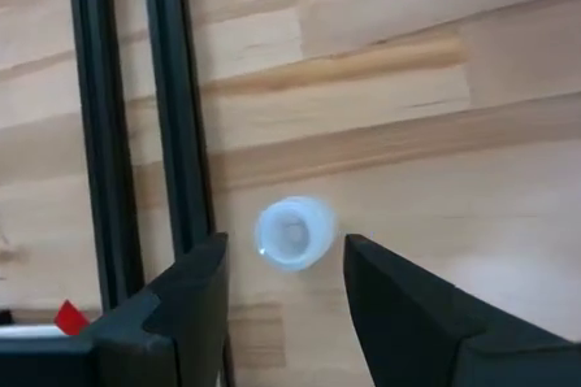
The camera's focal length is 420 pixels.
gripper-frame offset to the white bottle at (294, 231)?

Right 0.010 meters, down 0.032 meters, forward 0.074 meters

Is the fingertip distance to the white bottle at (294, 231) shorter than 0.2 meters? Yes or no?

Yes

